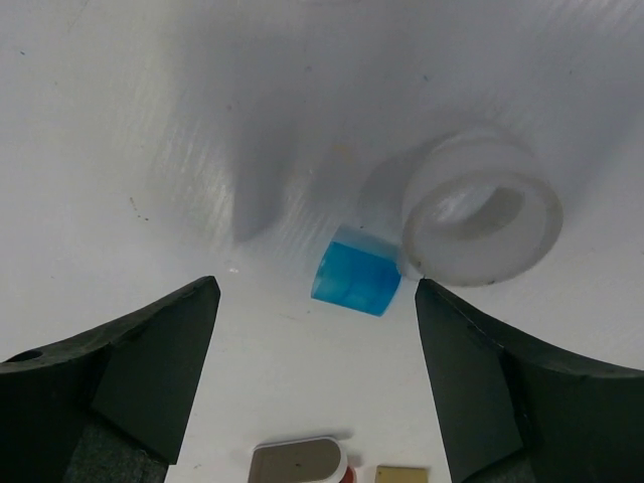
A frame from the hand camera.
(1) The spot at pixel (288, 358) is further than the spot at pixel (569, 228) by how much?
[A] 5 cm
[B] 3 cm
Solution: A
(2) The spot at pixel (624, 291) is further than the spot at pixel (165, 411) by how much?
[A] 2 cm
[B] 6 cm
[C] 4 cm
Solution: B
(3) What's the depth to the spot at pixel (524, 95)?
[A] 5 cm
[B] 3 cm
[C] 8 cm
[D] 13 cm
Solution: D
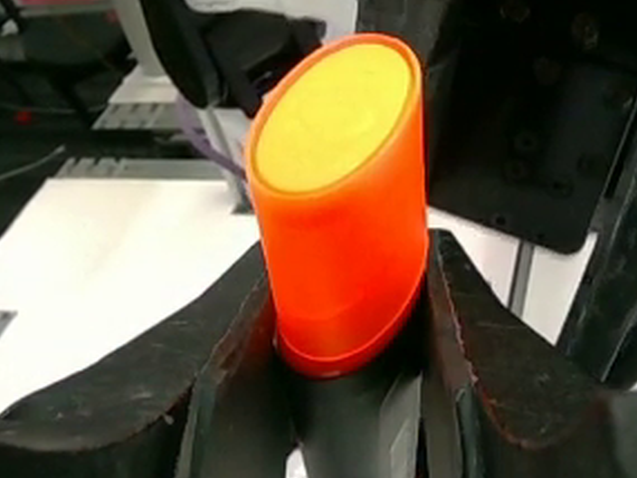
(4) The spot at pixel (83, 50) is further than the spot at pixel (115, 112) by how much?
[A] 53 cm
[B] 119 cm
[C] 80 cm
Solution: A
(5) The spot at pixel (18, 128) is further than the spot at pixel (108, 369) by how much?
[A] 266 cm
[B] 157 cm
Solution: A
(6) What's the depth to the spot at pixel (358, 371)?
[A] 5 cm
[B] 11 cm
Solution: B
